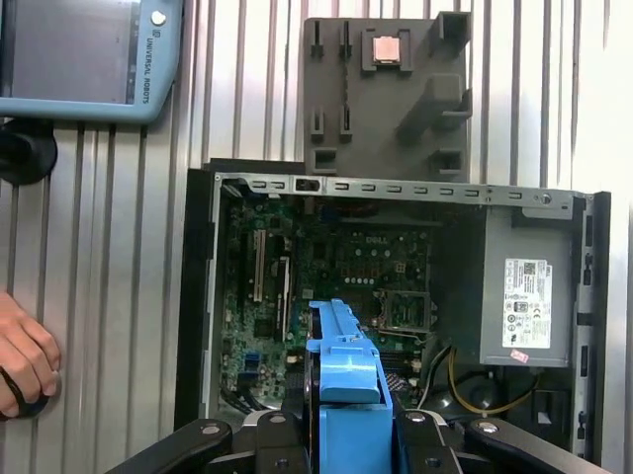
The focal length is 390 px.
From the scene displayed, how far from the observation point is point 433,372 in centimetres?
47.6

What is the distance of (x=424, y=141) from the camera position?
49.5 centimetres

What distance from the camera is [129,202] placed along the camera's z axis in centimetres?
49.7

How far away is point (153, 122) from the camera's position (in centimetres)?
50.0

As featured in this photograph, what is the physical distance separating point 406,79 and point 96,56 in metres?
0.382

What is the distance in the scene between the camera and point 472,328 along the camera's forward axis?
0.358 meters

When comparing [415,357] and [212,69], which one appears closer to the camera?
[415,357]

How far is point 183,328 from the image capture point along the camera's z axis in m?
0.320

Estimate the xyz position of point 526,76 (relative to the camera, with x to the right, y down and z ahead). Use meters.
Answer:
(0.279, -0.217, 0.511)

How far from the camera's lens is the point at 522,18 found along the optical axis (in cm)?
51.3

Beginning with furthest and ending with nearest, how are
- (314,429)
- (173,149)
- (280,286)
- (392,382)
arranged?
(173,149), (392,382), (280,286), (314,429)

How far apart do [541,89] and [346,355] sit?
0.534 meters

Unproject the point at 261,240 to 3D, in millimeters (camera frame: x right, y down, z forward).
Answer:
(-62, -1, 467)

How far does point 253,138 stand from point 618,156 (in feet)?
1.570

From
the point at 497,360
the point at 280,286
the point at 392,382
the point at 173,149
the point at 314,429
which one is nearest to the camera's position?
the point at 314,429

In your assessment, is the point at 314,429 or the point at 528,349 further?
the point at 528,349

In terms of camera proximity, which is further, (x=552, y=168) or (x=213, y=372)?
(x=552, y=168)

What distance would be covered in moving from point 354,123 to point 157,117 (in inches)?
9.90

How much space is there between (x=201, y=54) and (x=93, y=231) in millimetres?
266

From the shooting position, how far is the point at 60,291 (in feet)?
1.617

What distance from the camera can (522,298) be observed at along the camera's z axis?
341mm

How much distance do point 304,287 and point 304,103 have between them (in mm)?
233

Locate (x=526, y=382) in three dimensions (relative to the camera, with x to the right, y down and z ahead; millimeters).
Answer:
(234, 156, 428)
